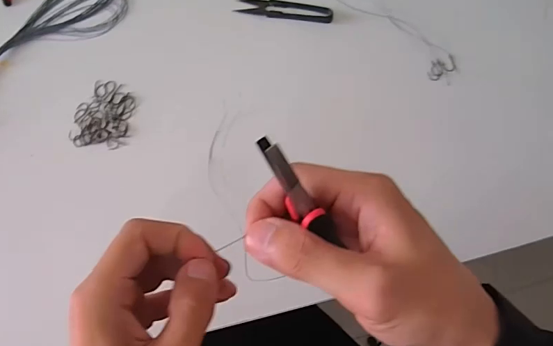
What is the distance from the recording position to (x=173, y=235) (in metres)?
0.205

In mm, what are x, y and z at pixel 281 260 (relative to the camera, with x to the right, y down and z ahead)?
(2, 38, 184)

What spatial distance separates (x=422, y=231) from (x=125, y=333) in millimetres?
145

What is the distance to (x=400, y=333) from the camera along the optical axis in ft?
0.554

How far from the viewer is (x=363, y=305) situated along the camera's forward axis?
167 mm

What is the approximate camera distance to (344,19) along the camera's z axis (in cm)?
42.5

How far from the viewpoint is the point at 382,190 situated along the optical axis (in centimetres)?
19.5

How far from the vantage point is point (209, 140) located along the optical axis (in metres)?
0.379

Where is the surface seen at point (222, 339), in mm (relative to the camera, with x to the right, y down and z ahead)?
(-63, 193, 470)

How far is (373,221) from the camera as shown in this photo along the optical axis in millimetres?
190

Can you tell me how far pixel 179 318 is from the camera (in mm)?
180

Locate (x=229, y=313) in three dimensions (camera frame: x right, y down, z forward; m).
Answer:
(-0.038, 0.114, 0.333)

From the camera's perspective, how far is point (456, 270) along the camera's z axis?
181 millimetres
